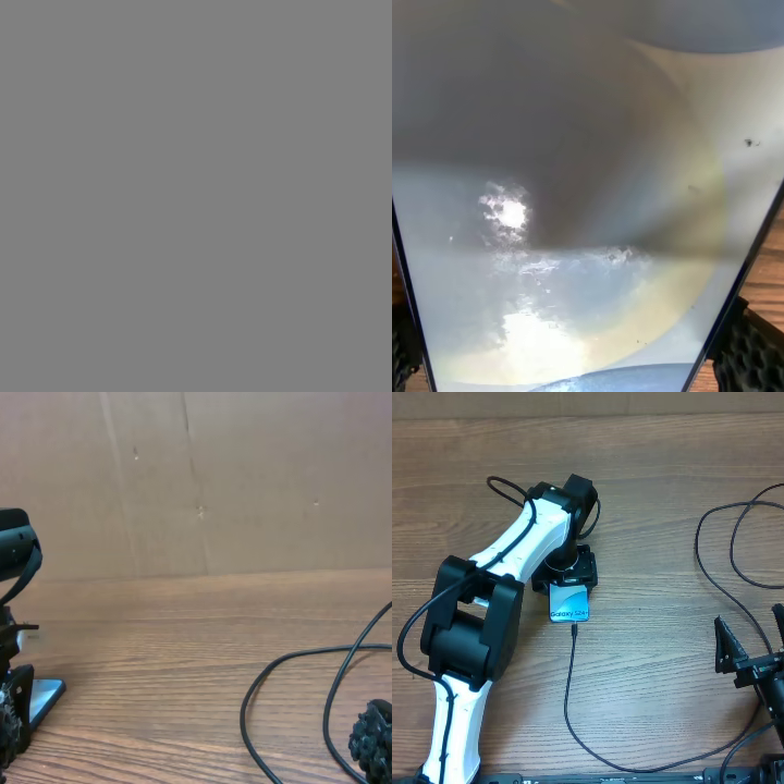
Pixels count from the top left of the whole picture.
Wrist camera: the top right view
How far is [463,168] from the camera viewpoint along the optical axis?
6.3 centimetres

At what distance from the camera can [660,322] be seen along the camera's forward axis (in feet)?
0.283

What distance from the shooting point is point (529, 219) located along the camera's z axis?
0.070 m

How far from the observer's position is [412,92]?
55 millimetres

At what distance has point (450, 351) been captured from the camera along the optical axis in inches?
3.53

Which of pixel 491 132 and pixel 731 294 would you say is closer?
pixel 491 132

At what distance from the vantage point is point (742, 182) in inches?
2.70

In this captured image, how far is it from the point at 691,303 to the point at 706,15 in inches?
2.35

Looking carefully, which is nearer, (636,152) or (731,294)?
(636,152)

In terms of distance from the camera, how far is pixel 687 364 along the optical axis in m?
0.097

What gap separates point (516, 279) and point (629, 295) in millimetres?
26

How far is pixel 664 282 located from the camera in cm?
8.0

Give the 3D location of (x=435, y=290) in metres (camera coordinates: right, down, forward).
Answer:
(-0.035, 0.022, 0.078)

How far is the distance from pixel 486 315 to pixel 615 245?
3.6 centimetres

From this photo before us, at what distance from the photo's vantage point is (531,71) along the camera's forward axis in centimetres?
5.5

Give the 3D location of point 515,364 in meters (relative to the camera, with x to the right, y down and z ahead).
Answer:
(-0.020, 0.045, 0.093)

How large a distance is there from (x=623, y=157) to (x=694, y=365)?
0.215ft

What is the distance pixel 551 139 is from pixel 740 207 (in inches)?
1.52

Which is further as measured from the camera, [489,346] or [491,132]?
[489,346]

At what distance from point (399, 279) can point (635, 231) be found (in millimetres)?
60

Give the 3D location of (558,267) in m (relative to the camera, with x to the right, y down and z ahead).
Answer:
(-0.007, 0.015, 0.076)
